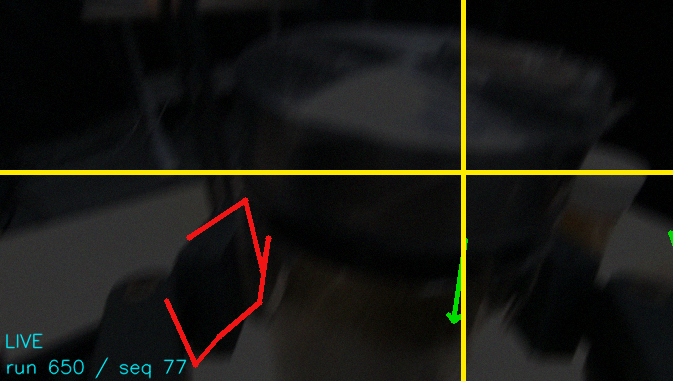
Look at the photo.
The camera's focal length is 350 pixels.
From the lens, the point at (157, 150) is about 1.85 m away.
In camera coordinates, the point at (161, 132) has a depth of 1.90 m.
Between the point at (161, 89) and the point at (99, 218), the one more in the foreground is the point at (99, 218).
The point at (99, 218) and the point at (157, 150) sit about 1.56 m from each other.
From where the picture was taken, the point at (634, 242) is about 0.44 m away.
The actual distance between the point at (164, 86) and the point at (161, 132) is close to 0.25 m.
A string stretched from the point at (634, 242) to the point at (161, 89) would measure 2.04 m.
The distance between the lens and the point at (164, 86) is 1.85 m.
